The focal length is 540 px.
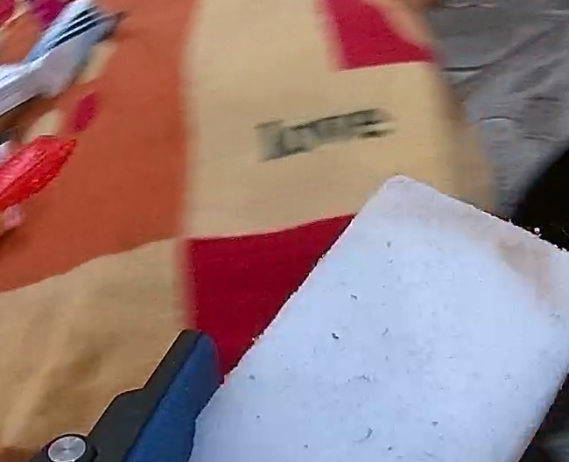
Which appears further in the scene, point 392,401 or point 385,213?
point 385,213

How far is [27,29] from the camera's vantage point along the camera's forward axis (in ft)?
1.551

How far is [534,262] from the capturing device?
0.321 ft

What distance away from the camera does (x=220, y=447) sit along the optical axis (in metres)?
0.100

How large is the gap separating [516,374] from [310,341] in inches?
1.57

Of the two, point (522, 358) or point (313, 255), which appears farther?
point (313, 255)

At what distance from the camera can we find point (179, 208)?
9.46 inches

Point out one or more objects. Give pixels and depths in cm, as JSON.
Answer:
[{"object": "white sponge", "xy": [394, 416], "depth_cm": 9.2}, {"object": "blanket", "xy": [277, 31], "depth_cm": 29.2}]

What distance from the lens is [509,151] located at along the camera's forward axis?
0.791m

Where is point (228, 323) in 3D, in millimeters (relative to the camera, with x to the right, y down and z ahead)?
(-21, 34, 198)

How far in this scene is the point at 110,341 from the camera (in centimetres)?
21.5

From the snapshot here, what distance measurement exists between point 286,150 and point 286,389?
0.501 ft

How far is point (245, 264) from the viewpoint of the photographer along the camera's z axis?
211 millimetres

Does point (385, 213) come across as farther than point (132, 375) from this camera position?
No

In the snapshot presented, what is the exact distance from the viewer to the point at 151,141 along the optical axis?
278 millimetres

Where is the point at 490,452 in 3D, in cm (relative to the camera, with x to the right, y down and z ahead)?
(3.4, 3.9, 8.3)

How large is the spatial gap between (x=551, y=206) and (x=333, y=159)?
0.312ft

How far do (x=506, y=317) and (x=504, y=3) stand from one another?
107.0cm
